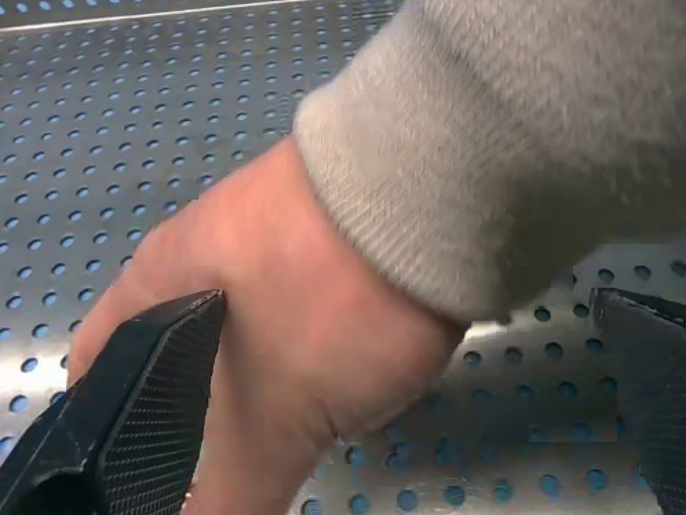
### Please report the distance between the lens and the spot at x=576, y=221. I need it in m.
About 0.087 m

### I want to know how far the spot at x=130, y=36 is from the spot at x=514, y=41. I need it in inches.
About 14.3 in

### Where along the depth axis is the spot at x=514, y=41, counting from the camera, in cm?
About 6.9 cm

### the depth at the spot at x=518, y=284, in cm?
About 9.8 cm

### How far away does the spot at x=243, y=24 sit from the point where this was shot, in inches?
About 14.2 in

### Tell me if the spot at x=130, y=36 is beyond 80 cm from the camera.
No

